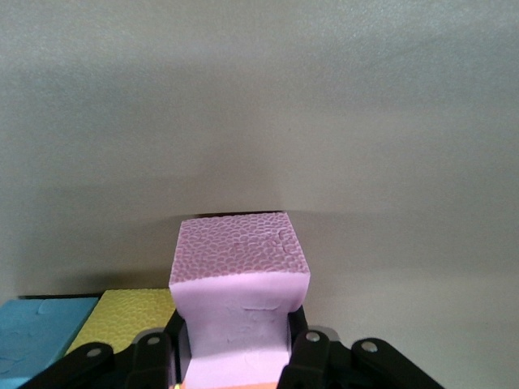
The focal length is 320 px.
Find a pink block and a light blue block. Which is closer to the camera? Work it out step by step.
Pink block: pixel (240, 273), depth ≈ 12.6 cm
Light blue block: pixel (38, 328), depth ≈ 18.2 cm
Compare the depths: 12.6 < 18.2
Closer: pink block
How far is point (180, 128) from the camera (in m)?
0.166
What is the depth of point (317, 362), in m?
0.099
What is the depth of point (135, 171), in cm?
17.5
